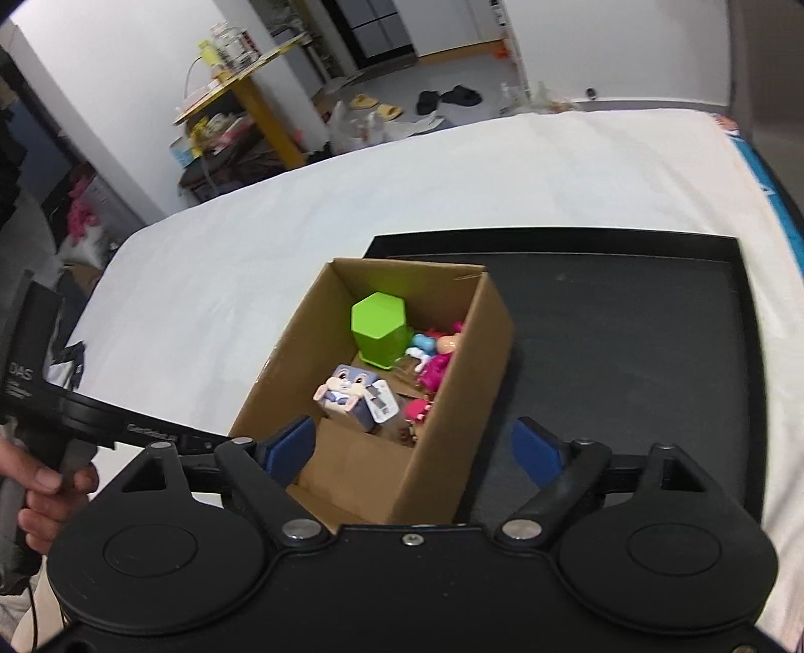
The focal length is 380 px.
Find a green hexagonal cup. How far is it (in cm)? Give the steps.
Location: (380, 327)
Edges: (371, 294), (392, 367)
Apparent size = sqrt((392 - 371)^2 + (367 - 294)^2) = 76 px
Real size ≈ 6.7 cm
Depth = focal length * real size / apparent size = 380 * 6.7 / 76 = 33.5 cm
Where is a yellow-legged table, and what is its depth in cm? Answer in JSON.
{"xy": [262, 110], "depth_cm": 109.1}
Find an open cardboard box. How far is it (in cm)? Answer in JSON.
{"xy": [452, 422], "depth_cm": 22.5}
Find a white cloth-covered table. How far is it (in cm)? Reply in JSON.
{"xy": [250, 250], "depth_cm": 62.2}
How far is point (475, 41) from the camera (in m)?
1.940
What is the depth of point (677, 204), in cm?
34.3
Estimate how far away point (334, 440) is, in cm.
31.7
